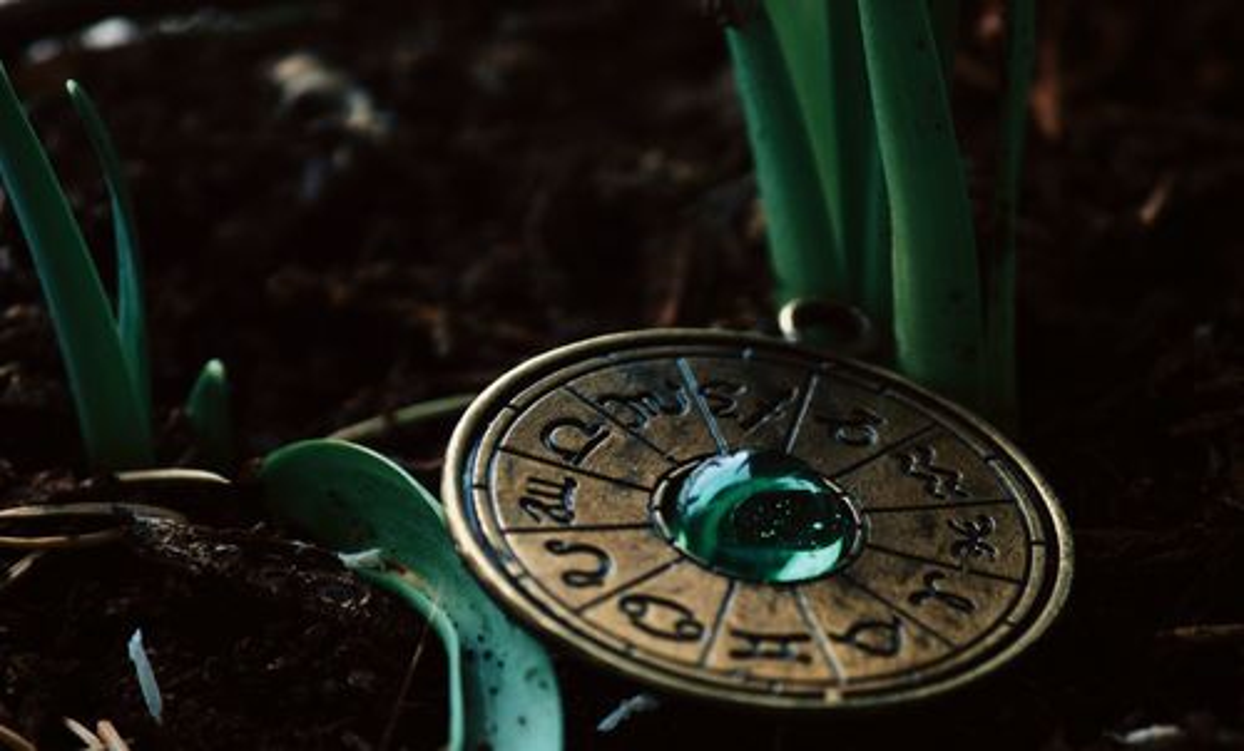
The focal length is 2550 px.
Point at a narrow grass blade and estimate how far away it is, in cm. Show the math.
Position in the image: (123, 249)
Edges: (75, 83), (150, 421)
Size in pixels = √((150 - 75)² + (421 - 83)²) = 346 px
Actual size ≈ 2.2 cm
Depth = focal length × actual size / size in pixels = 2550 × 2.2 / 346 = 16.2 cm
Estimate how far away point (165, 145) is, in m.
0.204
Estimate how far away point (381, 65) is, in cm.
22.4
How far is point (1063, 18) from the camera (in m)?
0.226
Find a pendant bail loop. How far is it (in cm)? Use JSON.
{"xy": [829, 327], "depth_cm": 17.4}
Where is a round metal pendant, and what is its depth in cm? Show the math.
Position in the image: (752, 520)
Edges: (449, 461), (1066, 580)
Size in pixels = √((1066 - 449)² + (580 - 461)²) = 628 px
Actual size ≈ 3.7 cm
Depth = focal length × actual size / size in pixels = 2550 × 3.7 / 628 = 15.0 cm
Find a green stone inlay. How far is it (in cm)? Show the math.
Position in the image: (760, 518)
Edges: (658, 501), (859, 533)
Size in pixels = √((859 - 658)² + (533 - 501)²) = 204 px
Actual size ≈ 1.2 cm
Depth = focal length × actual size / size in pixels = 2550 × 1.2 / 204 = 15.0 cm
